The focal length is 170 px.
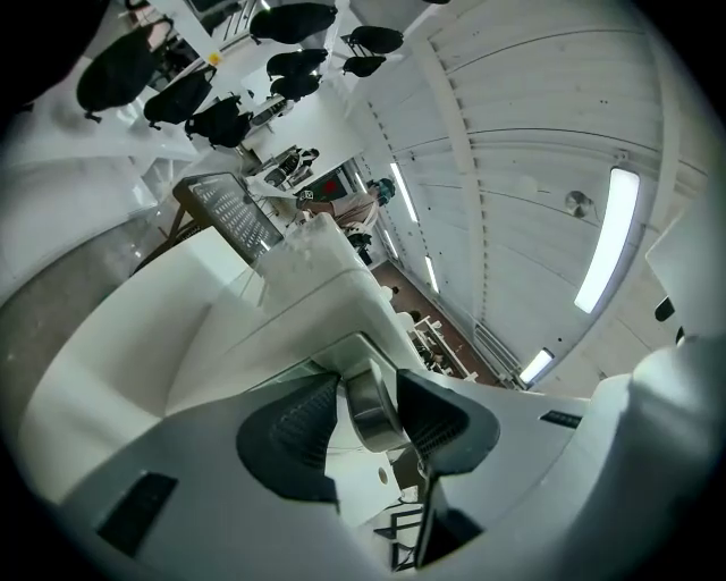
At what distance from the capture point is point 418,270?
17.079ft

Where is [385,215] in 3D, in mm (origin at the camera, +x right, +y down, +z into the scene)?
(660, -2312, 5111)

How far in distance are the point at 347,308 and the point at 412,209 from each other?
3460mm

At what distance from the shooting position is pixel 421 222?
394.5 centimetres

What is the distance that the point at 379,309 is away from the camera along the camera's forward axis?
0.093m

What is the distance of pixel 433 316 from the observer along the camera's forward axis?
14.846 feet

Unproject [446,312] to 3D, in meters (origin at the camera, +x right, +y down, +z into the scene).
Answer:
(2.302, 0.679, 4.495)

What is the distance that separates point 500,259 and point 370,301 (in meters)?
2.975

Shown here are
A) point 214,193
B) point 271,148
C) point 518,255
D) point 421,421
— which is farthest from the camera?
point 271,148

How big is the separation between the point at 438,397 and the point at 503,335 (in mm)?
4310

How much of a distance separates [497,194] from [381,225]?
149.01 inches

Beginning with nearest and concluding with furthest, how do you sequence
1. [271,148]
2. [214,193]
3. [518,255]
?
[214,193], [518,255], [271,148]

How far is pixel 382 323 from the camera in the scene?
3.69 inches

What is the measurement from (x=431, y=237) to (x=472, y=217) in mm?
1851

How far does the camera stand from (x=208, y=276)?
0.281 metres

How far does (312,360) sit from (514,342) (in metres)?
4.161

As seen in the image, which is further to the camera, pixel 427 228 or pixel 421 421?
pixel 427 228

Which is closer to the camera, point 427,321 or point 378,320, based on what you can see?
point 378,320

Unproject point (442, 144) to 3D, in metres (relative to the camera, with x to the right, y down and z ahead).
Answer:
(1.077, -1.968, 1.805)

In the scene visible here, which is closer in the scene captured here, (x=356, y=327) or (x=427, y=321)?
(x=356, y=327)

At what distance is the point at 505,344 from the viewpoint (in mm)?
3074

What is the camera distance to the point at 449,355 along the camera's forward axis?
374.4cm

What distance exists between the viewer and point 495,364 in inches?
124.91
